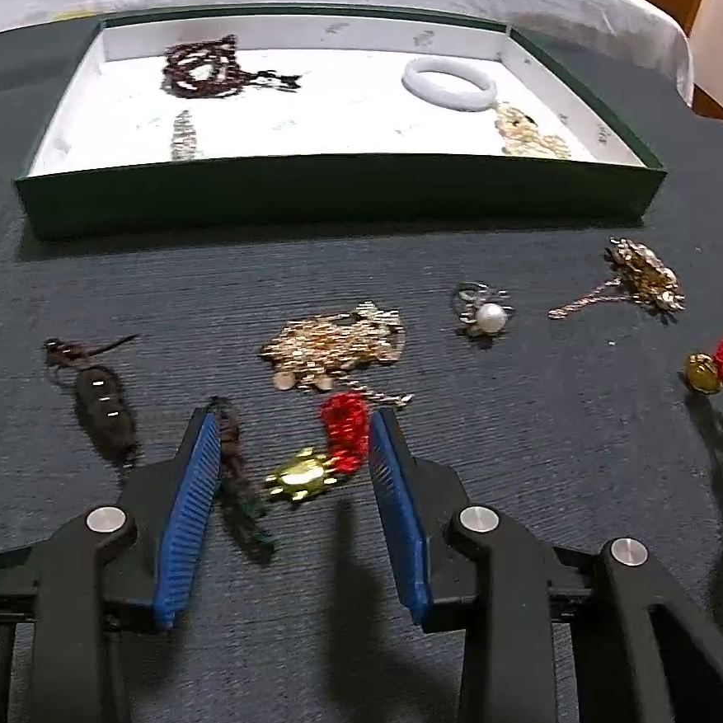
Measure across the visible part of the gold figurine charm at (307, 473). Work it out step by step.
Actual size: about 2.0 cm
Opposite edges: (270, 497), (328, 460)
Apparent size = sqrt((328 - 270)^2 + (497 - 460)^2) = 69 px
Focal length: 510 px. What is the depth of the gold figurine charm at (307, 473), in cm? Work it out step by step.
Distance from the camera = focal length * actual size / apparent size = 510 * 2.0 / 69 = 14.8 cm
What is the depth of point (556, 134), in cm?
29.5
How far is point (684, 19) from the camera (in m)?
1.690
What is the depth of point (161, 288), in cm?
19.1
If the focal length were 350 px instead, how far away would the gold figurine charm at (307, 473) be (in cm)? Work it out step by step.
Distance from the camera = focal length * actual size / apparent size = 350 * 2.0 / 69 = 10.1 cm
